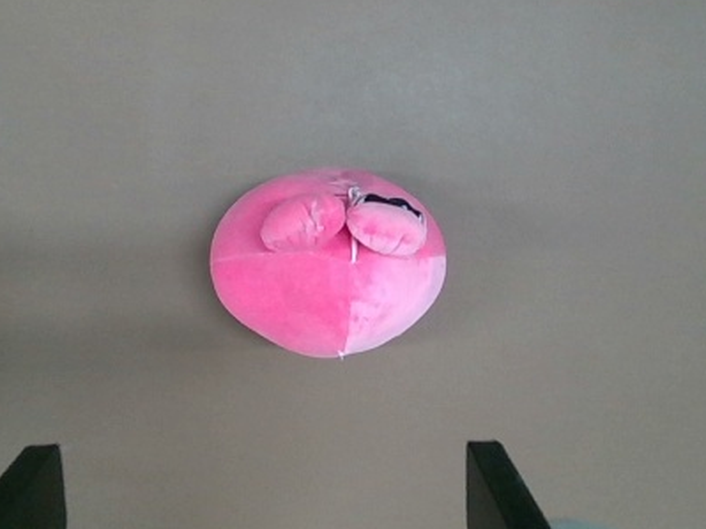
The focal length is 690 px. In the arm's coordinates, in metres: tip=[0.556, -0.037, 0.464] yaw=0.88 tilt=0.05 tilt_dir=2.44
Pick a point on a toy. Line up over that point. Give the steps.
Toy: pixel (328, 262)
Where the gripper would land: (291, 259)
Error right in the image ≈ 0.027 m
Error up in the image ≈ -0.001 m
Image right, in the arm's axes = (cos(yaw), sin(yaw)) = (cos(0.88), sin(0.88)) = (0.637, 0.771)
Image up, in the arm's axes = (-sin(yaw), cos(yaw)) = (-0.771, 0.637)
Move = error right × image right + error up × image up = 0.027 × (0.637, 0.771) + (-0.001) × (-0.771, 0.637) = (0.018, 0.020) m
New position = tip + move = (0.556, -0.037) + (0.018, 0.020) = (0.574, -0.017) m
Distance to move = √(0.018² + 0.020²) = 0.027 m
Lined up to begin with (within 0.02 m)? 0.027 ≥ 0.02, so no
